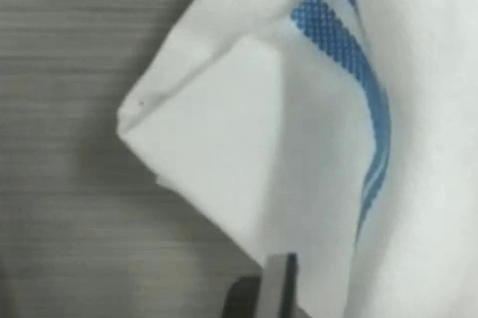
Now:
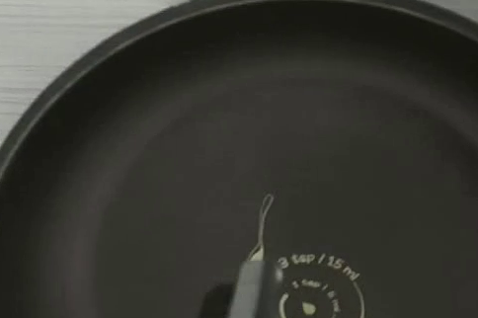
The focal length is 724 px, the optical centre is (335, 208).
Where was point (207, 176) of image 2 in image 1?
out of view
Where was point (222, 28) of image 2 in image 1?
out of view
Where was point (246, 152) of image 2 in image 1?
out of view
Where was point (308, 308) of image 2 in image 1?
out of view
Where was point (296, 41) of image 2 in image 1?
out of view
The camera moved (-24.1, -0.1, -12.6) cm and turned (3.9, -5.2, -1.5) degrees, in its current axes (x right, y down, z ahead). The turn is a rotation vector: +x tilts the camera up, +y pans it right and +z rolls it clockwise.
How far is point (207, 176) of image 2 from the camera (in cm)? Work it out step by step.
In image 1: out of view, so can't triangulate
Depth ≈ 36.6 cm
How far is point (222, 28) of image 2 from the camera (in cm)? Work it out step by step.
In image 1: out of view, so can't triangulate
Depth ≈ 32.9 cm
